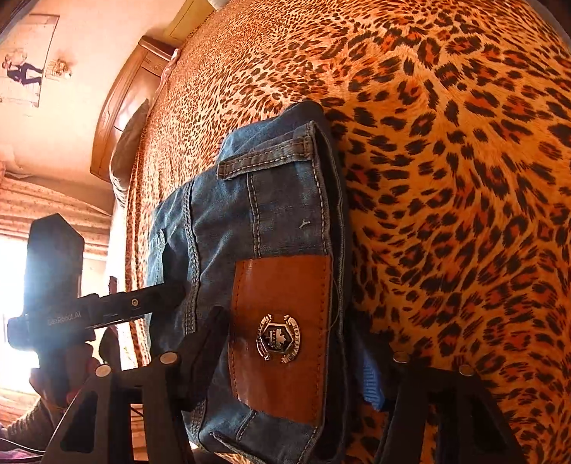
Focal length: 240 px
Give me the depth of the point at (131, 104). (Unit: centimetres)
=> Approximately 157.6 centimetres.
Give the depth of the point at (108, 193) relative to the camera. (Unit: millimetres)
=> About 2497 millimetres from the camera.
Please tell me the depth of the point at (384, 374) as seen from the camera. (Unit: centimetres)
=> Around 6.5 centimetres.
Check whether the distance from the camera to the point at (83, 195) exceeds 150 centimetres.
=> Yes
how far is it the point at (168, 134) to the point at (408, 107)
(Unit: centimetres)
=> I'd say 58.6 centimetres.
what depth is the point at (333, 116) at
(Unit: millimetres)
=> 180 millimetres or so.
